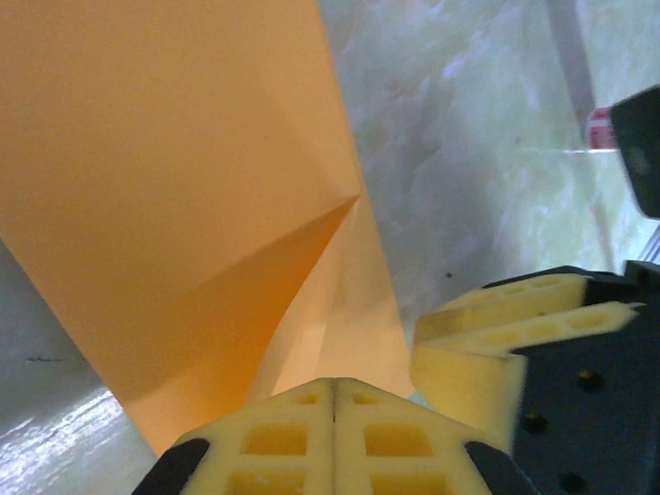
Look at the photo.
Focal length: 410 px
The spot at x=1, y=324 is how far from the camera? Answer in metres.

0.085 m

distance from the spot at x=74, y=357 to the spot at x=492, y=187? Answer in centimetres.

18.7 cm

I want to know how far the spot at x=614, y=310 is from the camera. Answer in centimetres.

11.3 cm

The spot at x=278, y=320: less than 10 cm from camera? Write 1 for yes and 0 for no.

0

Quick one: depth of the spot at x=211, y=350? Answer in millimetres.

117 mm

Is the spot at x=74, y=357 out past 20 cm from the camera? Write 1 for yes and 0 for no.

0

